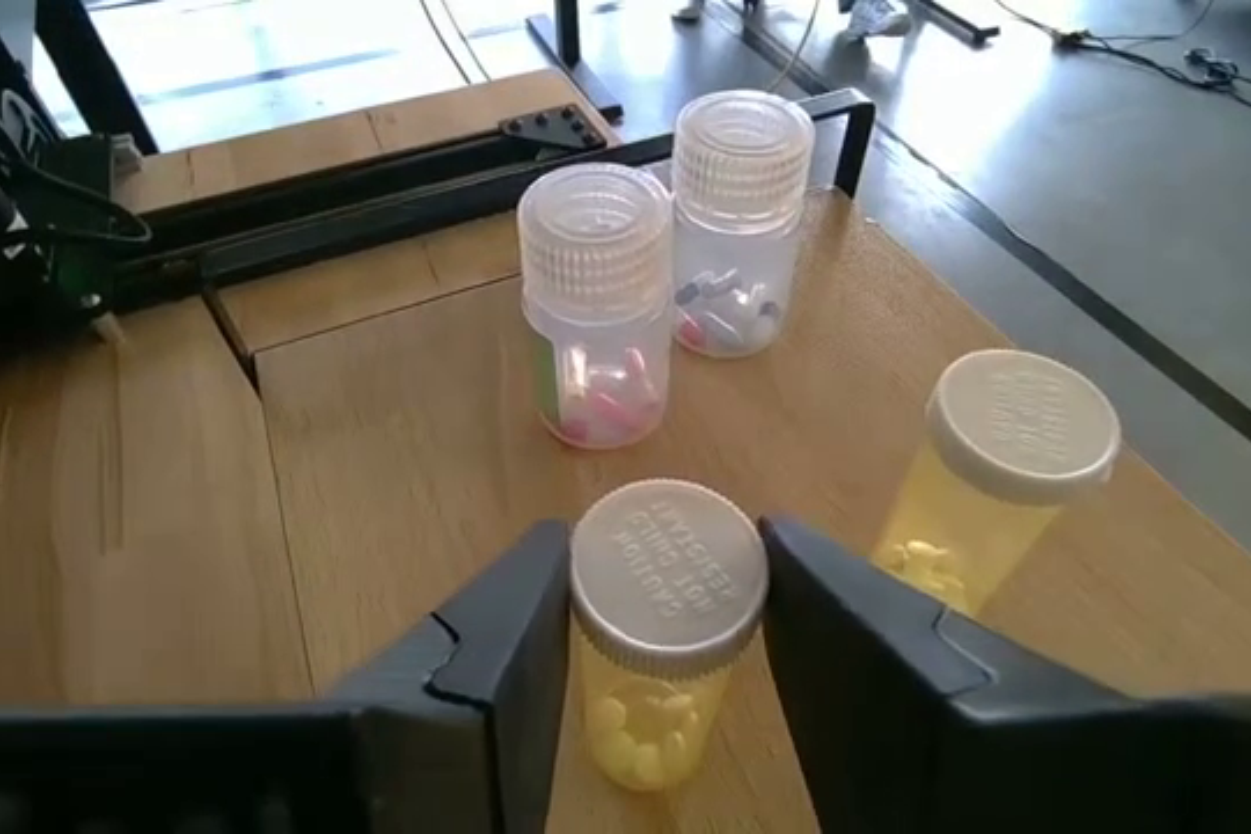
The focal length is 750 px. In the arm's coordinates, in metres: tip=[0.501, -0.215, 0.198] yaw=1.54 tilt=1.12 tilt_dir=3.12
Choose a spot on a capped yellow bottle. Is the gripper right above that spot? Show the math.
Capped yellow bottle: pixel (656, 626)
Going straight down, the gripper lands at: (674, 546)
Error right in the picture ≈ -0.004 m
Error up in the picture ≈ -0.018 m
Picture right, in the arm's axes = (cos(yaw), sin(yaw)) = (cos(1.54), sin(1.54)) = (0.031, 1.000)
Picture up, in the arm's axes = (-sin(yaw), cos(yaw)) = (-1.000, 0.031)
Move = error right × picture right + error up × picture up = -0.004 × (0.031, 1.000) + (-0.018) × (-1.000, 0.031) = (0.018, -0.005) m
Goal = tip + move = (0.501, -0.215) + (0.018, -0.005) = (0.519, -0.220) m
Length of the move = √(0.018² + (-0.005)²) = 0.019 m
Lined up (within 0.02 m)? 0.019 < 0.02, so yes
